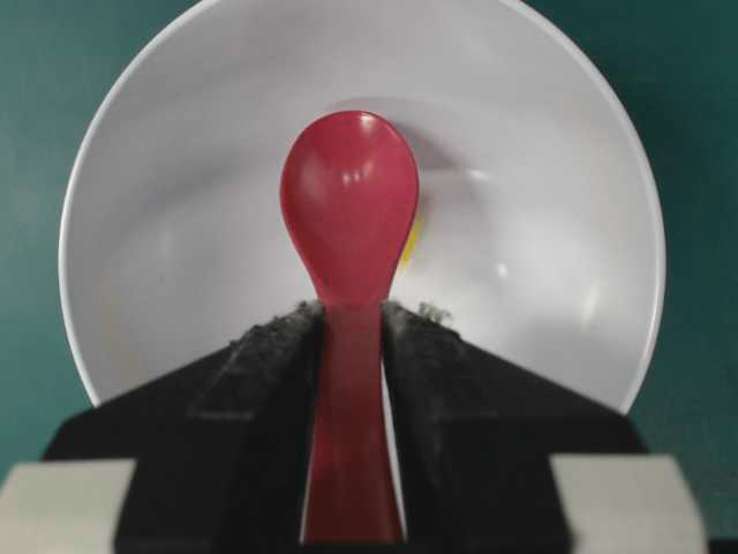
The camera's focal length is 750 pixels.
does the glossy pink-red soup spoon at (x=348, y=221) sit further than 10 inches away from the lens
Yes or no?
Answer: no
Checking: how far is the large white bowl at (x=554, y=173) from my camera right now? Answer in a sentence.
Answer: The camera's distance to the large white bowl at (x=554, y=173) comes out to 8.6 inches.
Please report the distance between the lens and the point at (x=623, y=17). Answer in a sentence.
Answer: The depth of the point at (x=623, y=17) is 10.0 inches.
Next, the distance between the glossy pink-red soup spoon at (x=348, y=221) and the large white bowl at (x=554, y=173). Answer in a sentence.
Answer: The distance separating the glossy pink-red soup spoon at (x=348, y=221) and the large white bowl at (x=554, y=173) is roughly 2.8 inches.
Pick the nearer of the point at (x=427, y=180) and the point at (x=78, y=350). Answer in a sentence.
Answer: Between the point at (x=78, y=350) and the point at (x=427, y=180), the nearer to the camera turns out to be the point at (x=78, y=350).
How far does the camera sit from the point at (x=157, y=314)? Answer in a sentence.
Answer: The z-distance from the camera to the point at (x=157, y=314) is 8.9 inches.
